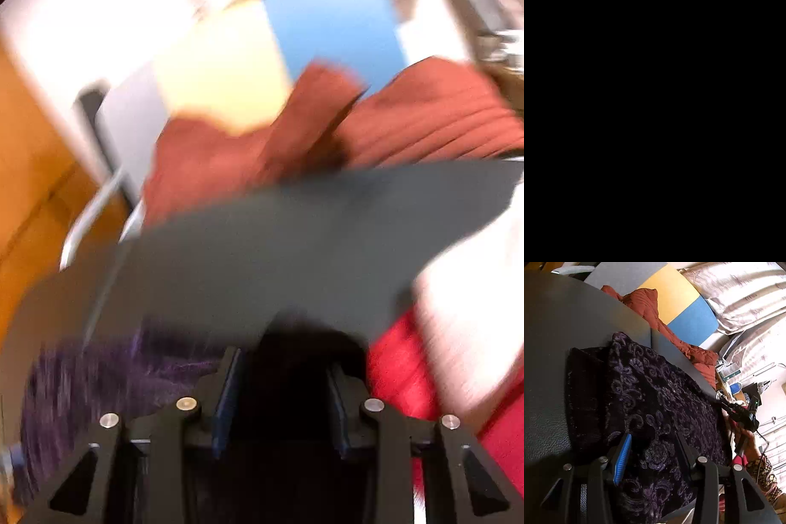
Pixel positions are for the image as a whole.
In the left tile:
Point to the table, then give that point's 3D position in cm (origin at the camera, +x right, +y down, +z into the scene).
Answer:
[279, 243], at (1.7, -1.7, 23.9)

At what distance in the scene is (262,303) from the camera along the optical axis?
0.670 ft

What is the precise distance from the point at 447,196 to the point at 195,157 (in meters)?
0.514

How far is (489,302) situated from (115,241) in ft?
1.660

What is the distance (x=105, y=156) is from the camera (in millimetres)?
1004

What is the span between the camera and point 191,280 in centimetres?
25.9

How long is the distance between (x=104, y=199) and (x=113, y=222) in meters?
0.510

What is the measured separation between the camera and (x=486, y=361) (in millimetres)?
68

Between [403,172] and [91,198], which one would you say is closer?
[403,172]

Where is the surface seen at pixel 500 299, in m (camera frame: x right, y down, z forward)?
(0.102, 0.014, 0.077)

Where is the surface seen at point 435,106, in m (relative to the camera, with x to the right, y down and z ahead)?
(0.241, -0.233, 0.268)

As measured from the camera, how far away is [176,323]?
230mm

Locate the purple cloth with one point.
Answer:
[109, 371]

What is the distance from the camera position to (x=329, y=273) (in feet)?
0.641

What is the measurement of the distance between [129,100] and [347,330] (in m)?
1.048

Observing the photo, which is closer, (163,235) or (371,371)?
(371,371)

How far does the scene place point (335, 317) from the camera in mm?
170

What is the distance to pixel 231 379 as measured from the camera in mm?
92

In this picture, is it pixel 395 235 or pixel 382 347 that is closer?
pixel 382 347
